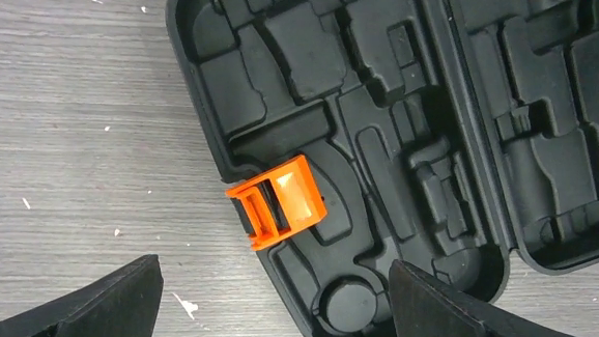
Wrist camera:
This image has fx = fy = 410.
the orange latch width - 0.040 m.
the case observed depth - 0.245 m.
lens-to-orange latch distance - 0.213 m.
